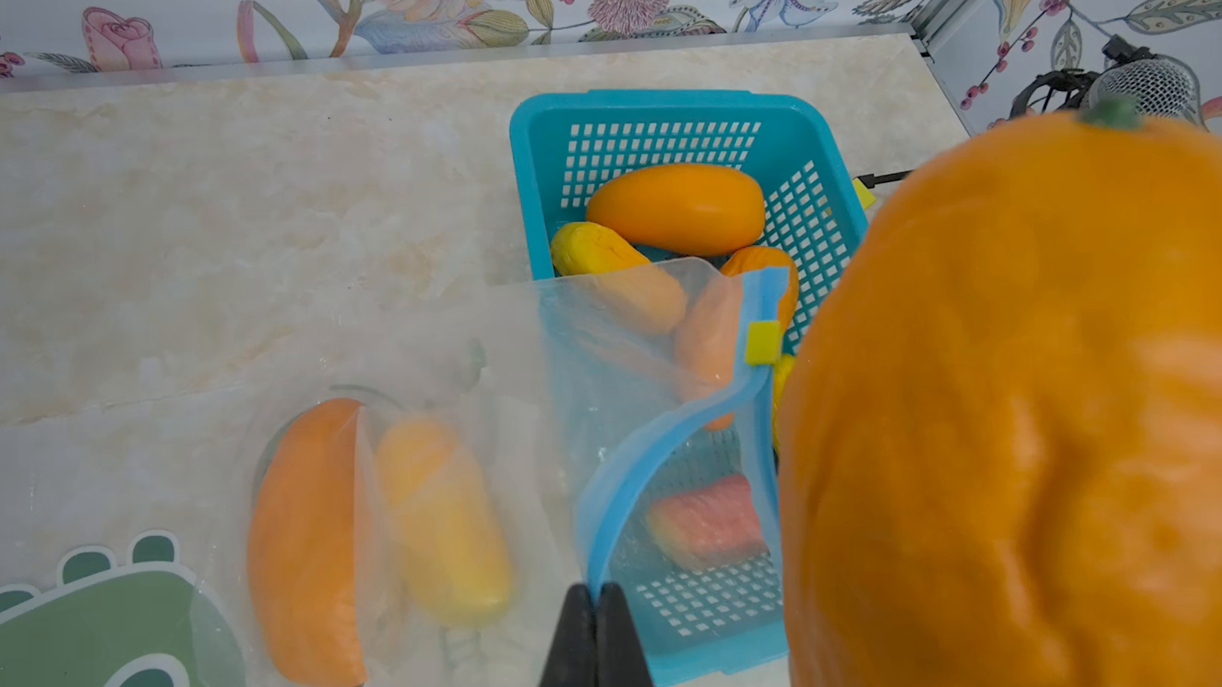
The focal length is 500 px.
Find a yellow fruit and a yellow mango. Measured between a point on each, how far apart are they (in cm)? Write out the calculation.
Yellow fruit: at (690, 209), depth ~ 38.9 cm
Yellow mango: at (611, 269), depth ~ 37.4 cm
Gap across the image ~ 7.6 cm
Depth gap = 38.9 - 37.4 = 1.5 cm
Distance = sqrt(gap across the image**2 + depth gap**2) = sqrt(7.6**2 + 1.5**2) = 7.7 cm
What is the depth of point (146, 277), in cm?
35.4
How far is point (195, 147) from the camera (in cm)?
39.3
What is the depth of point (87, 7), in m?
0.37
